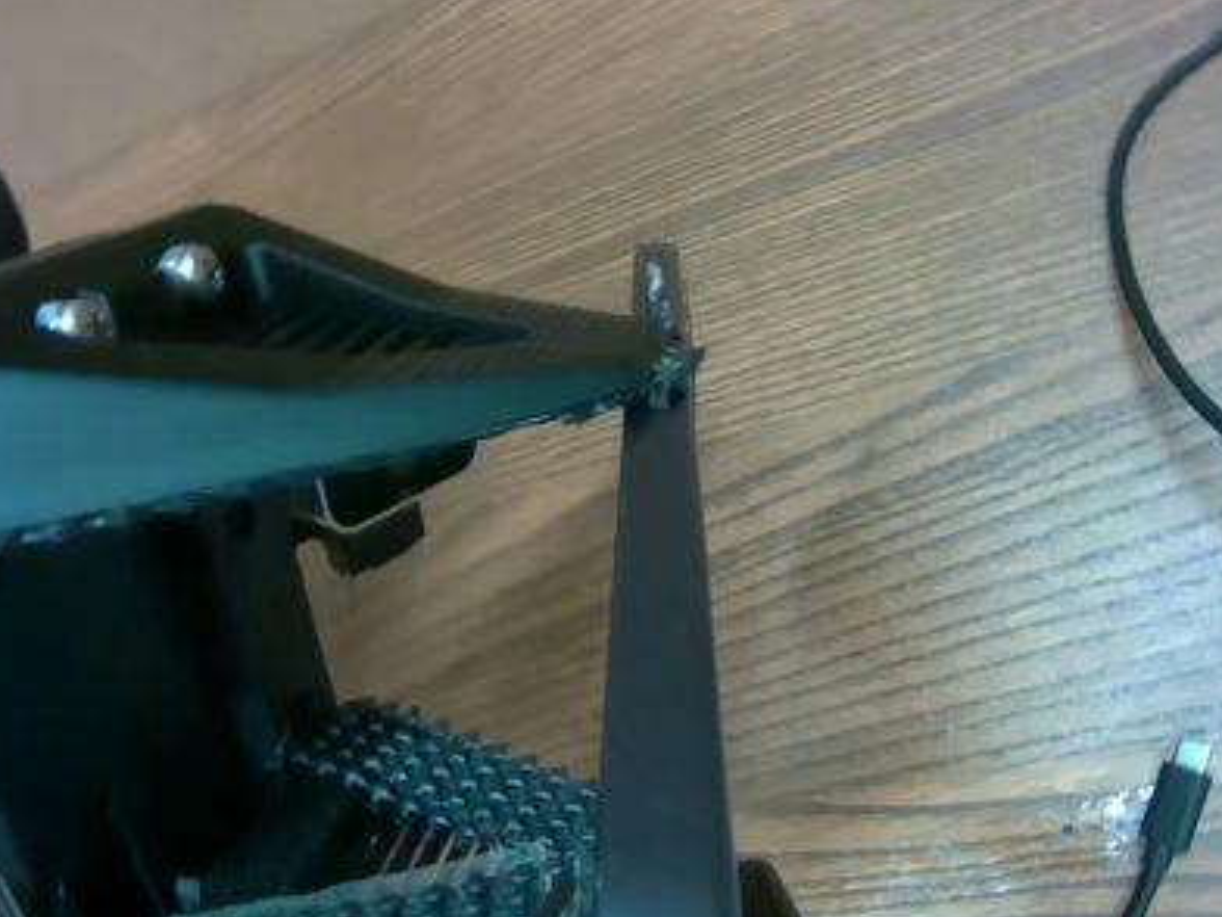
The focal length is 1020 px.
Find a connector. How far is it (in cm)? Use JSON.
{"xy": [1179, 796], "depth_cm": 25.4}
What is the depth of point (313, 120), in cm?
47.4
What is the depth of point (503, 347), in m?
0.115
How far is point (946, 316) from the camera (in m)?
0.319
